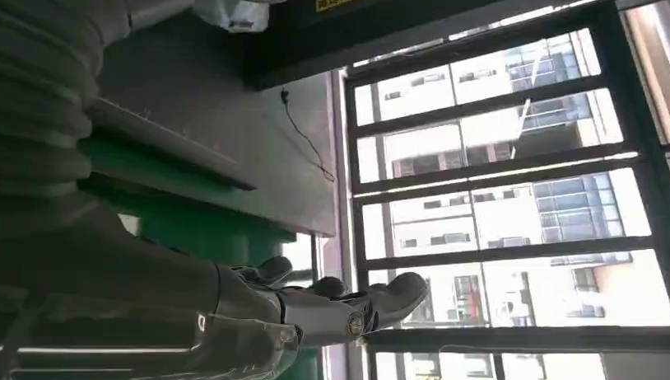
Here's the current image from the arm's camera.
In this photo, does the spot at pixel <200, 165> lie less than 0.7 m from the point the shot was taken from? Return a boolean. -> true
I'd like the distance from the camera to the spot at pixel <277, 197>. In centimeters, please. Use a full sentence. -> Seen from the camera, the spot at pixel <277, 197> lies at a depth of 58.9 cm.
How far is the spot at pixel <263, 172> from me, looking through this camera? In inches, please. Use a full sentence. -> The spot at pixel <263, 172> sits 21.4 in from the camera.
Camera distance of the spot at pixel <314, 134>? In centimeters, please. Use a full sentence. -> The spot at pixel <314, 134> sits 78.4 cm from the camera.
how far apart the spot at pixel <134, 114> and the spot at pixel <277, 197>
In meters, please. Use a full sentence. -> The straight-line distance between the spot at pixel <134, 114> and the spot at pixel <277, 197> is 0.296 m.
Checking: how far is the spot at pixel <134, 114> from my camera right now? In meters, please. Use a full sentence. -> The distance between the lens and the spot at pixel <134, 114> is 0.318 m.
